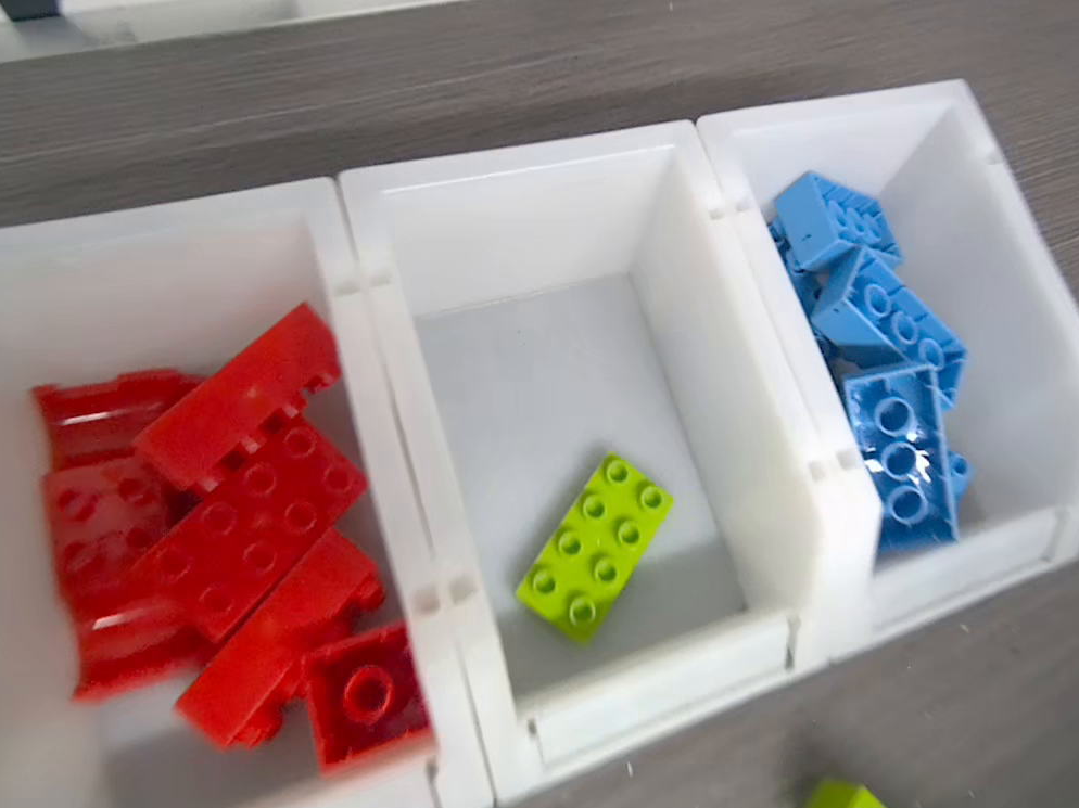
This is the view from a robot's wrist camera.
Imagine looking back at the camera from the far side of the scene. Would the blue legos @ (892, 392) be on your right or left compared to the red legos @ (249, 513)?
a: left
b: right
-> a
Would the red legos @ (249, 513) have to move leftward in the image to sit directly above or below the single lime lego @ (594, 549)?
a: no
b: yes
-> a
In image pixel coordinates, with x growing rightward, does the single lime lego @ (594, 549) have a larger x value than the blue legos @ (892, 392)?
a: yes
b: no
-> b
